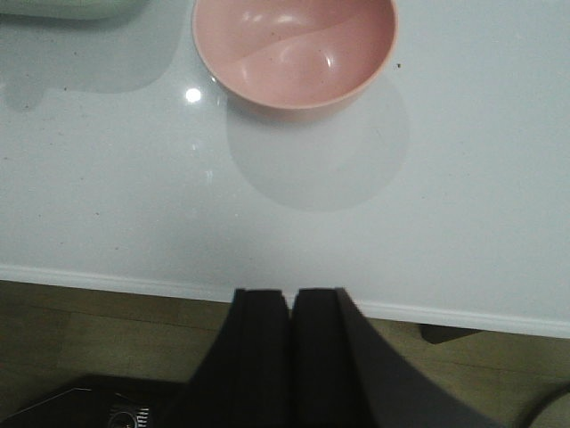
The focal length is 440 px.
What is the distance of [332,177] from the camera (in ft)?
1.04

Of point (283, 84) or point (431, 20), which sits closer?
point (283, 84)

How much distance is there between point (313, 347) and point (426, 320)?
221 millimetres

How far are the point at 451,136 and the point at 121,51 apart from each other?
10.44 inches

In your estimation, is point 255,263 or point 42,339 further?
point 42,339

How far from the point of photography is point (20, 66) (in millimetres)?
346

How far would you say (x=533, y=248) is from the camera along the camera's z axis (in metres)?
0.30

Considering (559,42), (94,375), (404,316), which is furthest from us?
(94,375)

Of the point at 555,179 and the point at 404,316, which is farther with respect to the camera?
the point at 555,179

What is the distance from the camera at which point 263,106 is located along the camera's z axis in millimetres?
272

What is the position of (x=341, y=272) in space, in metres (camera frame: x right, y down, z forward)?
(0.040, 0.046, 0.295)

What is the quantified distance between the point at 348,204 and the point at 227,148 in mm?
98

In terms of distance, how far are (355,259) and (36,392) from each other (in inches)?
37.90

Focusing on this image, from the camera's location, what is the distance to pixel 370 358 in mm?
79

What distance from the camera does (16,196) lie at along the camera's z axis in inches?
12.25

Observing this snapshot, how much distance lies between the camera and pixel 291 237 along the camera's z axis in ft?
0.99

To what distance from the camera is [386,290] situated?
11.47 inches

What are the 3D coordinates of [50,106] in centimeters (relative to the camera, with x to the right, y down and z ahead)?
(-17.6, -7.3, 33.5)

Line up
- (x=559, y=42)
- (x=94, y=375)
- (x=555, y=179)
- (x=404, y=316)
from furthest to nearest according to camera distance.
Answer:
(x=94, y=375), (x=559, y=42), (x=555, y=179), (x=404, y=316)

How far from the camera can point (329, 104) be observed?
0.27 metres

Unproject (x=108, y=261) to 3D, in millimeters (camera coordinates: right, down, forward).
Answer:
(-117, 39, 296)

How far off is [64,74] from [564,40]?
399 millimetres

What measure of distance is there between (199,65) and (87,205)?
137 millimetres
